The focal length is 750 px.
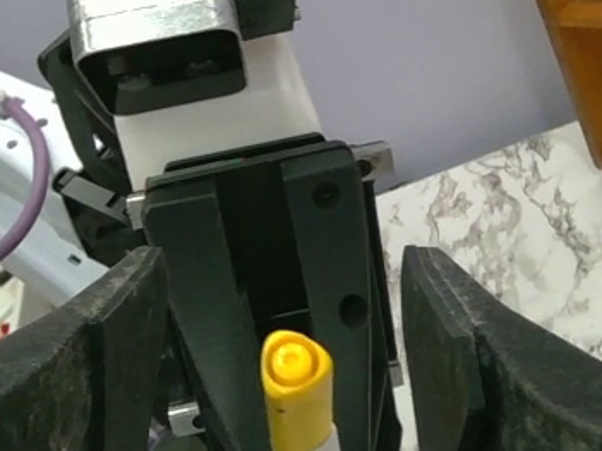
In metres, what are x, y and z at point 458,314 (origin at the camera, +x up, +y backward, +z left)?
(-0.012, -0.103, -0.022)

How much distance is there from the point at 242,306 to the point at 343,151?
0.167 feet

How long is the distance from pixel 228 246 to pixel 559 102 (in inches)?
22.98

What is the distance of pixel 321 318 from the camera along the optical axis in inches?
8.10

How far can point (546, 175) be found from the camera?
2.108 ft

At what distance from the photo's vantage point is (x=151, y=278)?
0.412 feet

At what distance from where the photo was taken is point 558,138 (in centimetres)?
67.0

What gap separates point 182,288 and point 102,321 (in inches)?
4.08

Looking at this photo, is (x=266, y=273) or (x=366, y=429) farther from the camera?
(x=266, y=273)

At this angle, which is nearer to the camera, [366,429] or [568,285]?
[366,429]

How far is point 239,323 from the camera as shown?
8.00 inches

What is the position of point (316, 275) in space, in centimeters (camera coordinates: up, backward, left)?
(-1.3, -20.6, -0.4)

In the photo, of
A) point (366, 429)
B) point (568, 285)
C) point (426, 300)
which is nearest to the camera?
point (426, 300)

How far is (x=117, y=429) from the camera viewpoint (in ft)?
0.34

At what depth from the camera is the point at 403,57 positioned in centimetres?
69.0

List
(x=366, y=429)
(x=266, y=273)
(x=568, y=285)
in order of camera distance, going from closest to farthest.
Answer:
(x=366, y=429) → (x=266, y=273) → (x=568, y=285)

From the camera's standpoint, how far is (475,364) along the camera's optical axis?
86 mm

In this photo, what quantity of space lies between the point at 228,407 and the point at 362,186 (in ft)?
0.23

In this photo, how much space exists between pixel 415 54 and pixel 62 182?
41.7 centimetres

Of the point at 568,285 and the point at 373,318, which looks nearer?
the point at 373,318

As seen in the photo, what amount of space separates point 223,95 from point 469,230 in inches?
18.14

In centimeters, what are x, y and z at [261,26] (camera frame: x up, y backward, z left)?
(5.4, -19.9, 1.1)

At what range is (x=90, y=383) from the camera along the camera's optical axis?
9.1 centimetres
